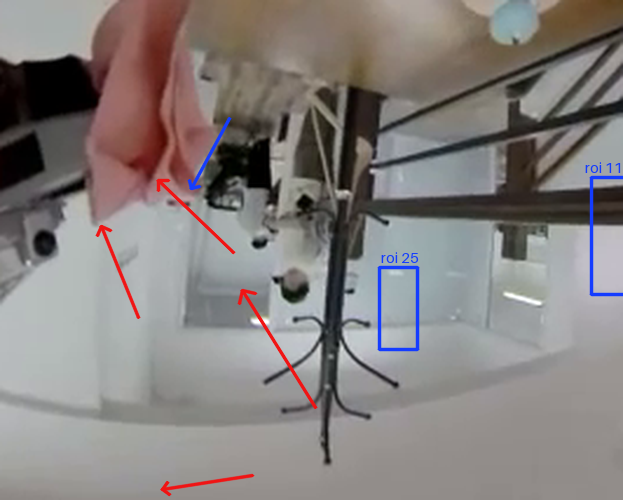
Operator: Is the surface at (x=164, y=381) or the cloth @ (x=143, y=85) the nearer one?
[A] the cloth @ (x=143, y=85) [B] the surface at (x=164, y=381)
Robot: A
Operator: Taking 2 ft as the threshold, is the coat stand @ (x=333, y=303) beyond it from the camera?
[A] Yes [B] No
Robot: A
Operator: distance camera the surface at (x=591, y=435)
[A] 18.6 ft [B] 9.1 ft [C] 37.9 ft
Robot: B
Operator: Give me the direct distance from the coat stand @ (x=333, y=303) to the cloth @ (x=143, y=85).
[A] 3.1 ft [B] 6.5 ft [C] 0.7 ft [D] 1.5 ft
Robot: A
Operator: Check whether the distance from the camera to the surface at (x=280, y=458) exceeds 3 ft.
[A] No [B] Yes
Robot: B
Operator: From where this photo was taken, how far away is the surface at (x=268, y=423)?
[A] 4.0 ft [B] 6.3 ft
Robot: B
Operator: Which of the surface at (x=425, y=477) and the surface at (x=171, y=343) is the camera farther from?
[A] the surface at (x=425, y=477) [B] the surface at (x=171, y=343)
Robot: B
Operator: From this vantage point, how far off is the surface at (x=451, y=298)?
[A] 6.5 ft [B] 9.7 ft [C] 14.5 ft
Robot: C
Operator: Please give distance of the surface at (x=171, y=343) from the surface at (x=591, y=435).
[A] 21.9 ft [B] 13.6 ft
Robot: B
